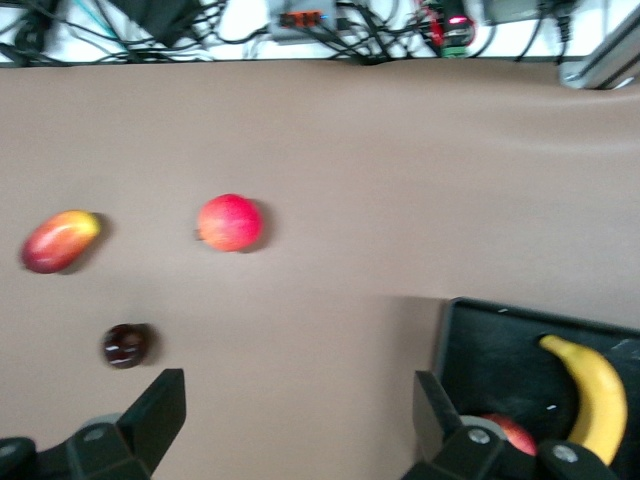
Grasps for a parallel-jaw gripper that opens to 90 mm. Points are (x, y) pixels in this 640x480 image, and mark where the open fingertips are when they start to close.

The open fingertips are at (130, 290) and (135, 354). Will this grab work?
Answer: No

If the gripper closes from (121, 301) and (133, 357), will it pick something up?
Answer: No

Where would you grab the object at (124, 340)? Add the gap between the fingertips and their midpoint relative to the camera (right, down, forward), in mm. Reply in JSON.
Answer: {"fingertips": [[123, 316], [137, 372]], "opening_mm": 81, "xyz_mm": [-269, 140, 538]}

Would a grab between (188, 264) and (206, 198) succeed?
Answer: No

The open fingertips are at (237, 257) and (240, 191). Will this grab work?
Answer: Yes

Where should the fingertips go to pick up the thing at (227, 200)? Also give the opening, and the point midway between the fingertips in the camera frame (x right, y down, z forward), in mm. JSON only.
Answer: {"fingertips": [[221, 256], [242, 190]], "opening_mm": 90, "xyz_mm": [-119, -27, 505]}

